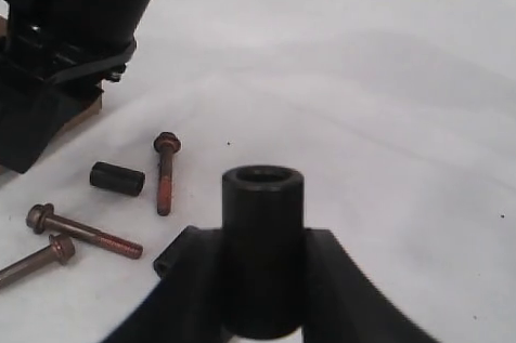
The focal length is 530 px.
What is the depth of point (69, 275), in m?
0.318
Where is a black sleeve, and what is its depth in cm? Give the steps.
Location: (263, 210)
Endpoints: (261, 165), (261, 339)
Span in the image = 339 - 165 = 174 px
True span ~ 3.7 cm
Distance from the camera = focal length * true span / span in the image = 530 * 3.7 / 174 = 11.3 cm
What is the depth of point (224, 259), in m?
0.109
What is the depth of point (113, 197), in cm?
37.0
